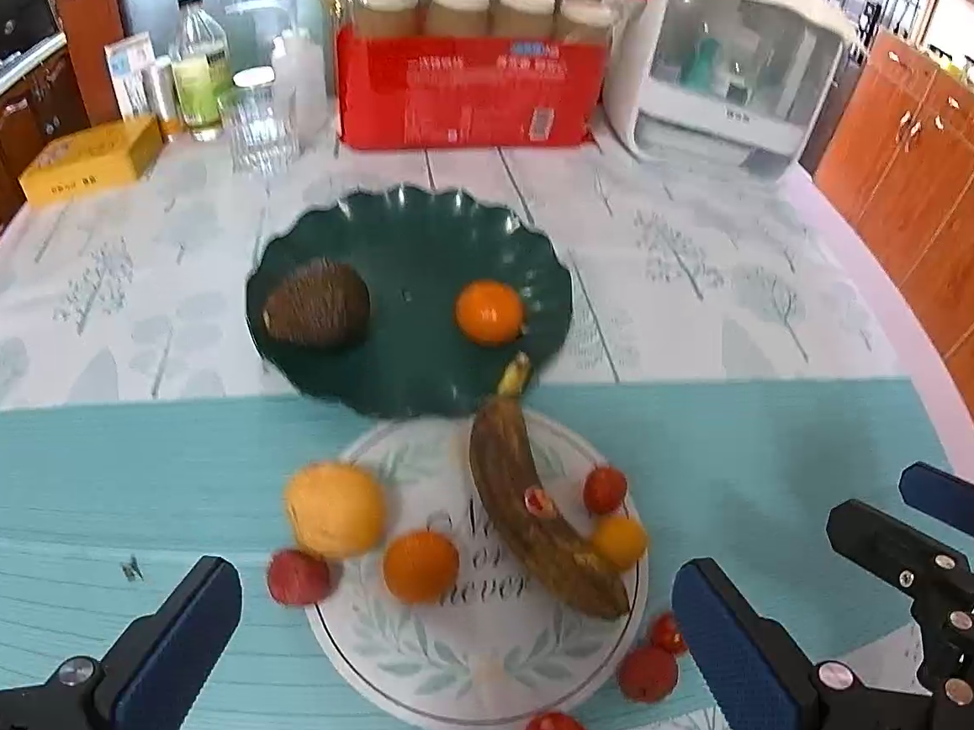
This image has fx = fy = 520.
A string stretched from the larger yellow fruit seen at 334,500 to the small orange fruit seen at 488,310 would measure 16.5 centimeters.
